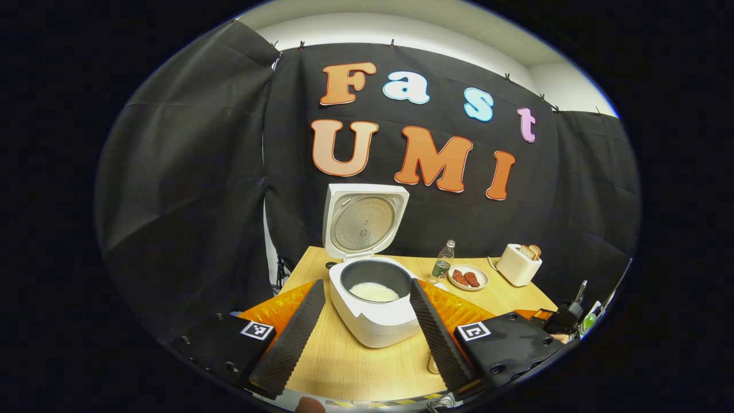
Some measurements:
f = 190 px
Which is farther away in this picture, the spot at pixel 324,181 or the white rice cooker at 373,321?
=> the spot at pixel 324,181
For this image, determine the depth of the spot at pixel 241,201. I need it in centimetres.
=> approximately 75.1 centimetres
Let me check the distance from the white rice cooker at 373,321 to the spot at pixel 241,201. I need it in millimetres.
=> approximately 833 millimetres
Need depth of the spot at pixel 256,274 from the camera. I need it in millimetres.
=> approximately 895 millimetres
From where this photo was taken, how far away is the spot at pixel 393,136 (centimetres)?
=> approximately 79.6 centimetres
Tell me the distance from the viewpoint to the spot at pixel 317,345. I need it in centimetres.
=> approximately 32.9 centimetres
